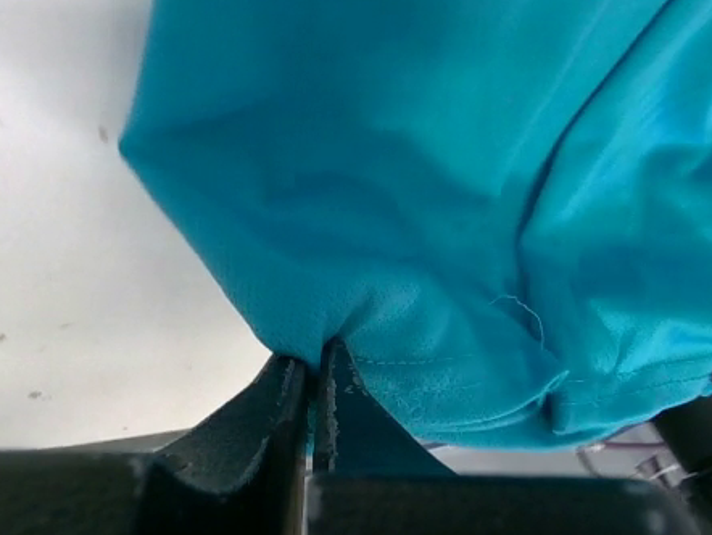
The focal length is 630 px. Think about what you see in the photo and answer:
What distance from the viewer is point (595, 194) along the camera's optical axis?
22.5 centimetres

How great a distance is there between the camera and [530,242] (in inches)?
8.92

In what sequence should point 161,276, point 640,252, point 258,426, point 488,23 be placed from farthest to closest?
point 640,252
point 161,276
point 488,23
point 258,426

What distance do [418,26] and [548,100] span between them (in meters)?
0.055

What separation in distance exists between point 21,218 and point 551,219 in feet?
0.549

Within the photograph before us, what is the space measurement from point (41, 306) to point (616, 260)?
0.625 feet

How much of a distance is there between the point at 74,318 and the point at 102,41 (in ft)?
0.320

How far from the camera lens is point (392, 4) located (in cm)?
14.7

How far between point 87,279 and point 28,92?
0.218 ft

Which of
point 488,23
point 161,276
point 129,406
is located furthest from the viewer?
point 129,406

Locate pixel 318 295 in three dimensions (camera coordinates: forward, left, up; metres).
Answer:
(0.149, 0.009, -0.007)

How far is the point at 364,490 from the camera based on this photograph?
0.107 ft

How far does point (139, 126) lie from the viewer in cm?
14.6

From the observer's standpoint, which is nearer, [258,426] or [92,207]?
[258,426]

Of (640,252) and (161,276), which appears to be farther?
(640,252)

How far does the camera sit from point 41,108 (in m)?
0.136

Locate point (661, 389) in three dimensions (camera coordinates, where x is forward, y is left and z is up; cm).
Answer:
(22.1, -10.7, -4.3)

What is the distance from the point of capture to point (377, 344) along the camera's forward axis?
0.528 feet

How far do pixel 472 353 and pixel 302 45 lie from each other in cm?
9.3

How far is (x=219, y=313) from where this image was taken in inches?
8.75

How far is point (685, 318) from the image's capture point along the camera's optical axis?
0.686 ft

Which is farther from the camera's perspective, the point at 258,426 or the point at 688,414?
the point at 688,414

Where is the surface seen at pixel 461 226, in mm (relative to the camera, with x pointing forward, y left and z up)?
(209, -35, 13)
